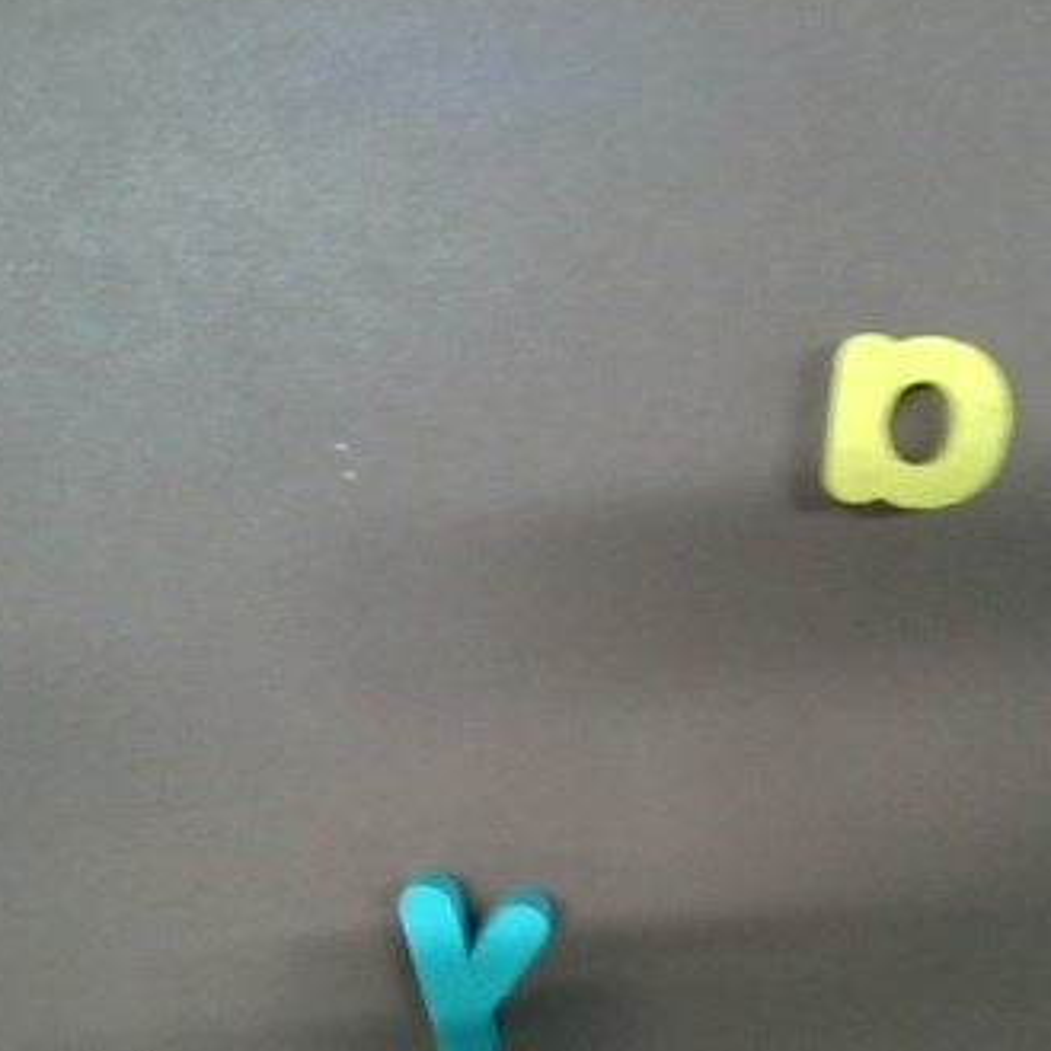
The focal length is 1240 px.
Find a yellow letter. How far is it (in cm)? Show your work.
Location: (880, 368)
Edges: (828, 421), (1011, 421)
Size in pixels = 1011 - 828 = 183 px
True size: about 2.6 cm
Distance from the camera = focal length * true size / size in pixels = 1240 * 2.6 / 183 = 17.6 cm
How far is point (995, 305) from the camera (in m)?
0.18
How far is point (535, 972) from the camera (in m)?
0.20
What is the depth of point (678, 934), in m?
0.20
